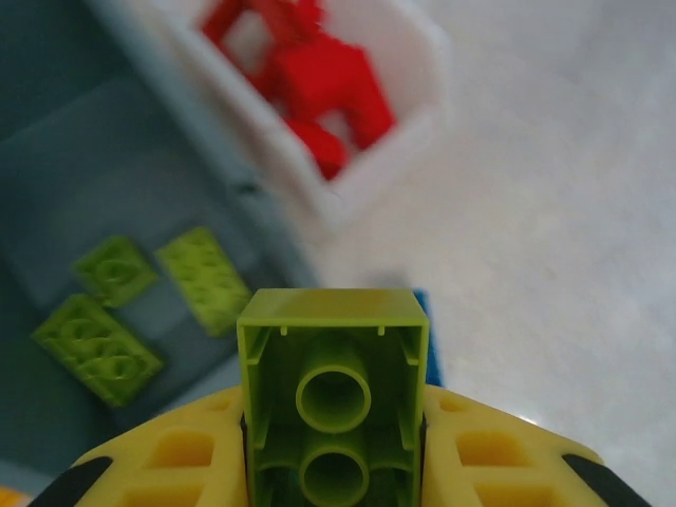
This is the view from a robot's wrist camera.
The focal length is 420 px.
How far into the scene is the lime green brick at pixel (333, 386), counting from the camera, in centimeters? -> Estimated at 8 centimeters.
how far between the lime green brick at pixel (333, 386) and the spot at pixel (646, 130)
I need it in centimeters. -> About 38 centimeters apart.
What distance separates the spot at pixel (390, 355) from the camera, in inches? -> 3 inches from the camera.
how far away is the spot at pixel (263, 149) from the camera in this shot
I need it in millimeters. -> Approximately 246 millimeters.
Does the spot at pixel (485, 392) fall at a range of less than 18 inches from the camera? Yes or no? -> Yes.
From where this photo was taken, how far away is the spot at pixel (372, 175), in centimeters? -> The depth is 26 centimeters.
